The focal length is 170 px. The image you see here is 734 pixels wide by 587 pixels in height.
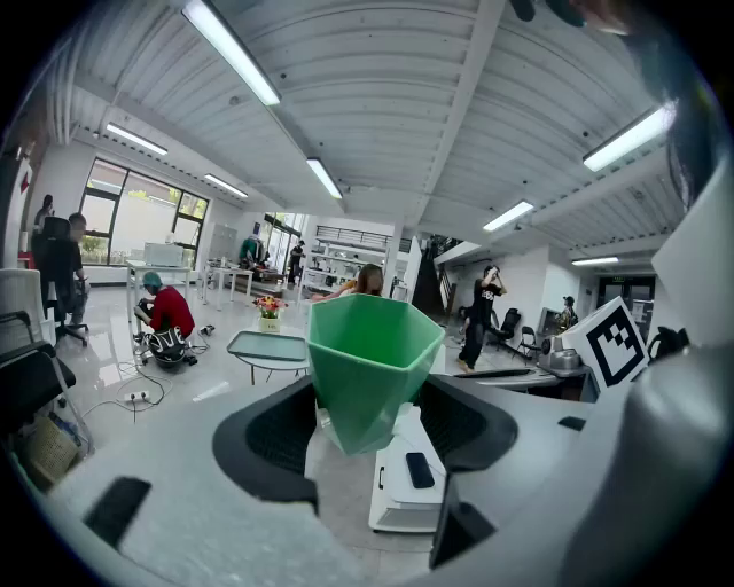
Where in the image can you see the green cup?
(372,355)

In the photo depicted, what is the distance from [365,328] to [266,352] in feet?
2.39

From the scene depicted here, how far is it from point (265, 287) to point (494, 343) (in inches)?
260.41

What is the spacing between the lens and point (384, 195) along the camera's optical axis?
3.29 metres

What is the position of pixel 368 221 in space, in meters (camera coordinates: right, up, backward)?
(0.036, 1.852, -4.334)

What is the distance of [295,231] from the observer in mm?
4729

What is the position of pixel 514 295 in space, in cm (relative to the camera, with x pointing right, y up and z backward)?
(399.3, -7.0, -389.1)

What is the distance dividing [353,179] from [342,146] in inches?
35.36

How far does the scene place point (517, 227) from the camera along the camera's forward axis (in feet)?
8.18

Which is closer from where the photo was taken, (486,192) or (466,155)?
(466,155)

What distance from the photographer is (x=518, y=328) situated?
11.576ft

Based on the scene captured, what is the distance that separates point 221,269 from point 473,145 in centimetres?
408.2

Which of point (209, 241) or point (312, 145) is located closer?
point (312, 145)

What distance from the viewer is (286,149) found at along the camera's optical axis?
212.9 cm

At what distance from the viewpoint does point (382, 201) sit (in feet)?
11.72

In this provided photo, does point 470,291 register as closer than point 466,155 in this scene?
No

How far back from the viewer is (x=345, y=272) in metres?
4.11

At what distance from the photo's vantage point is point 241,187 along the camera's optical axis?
3292mm
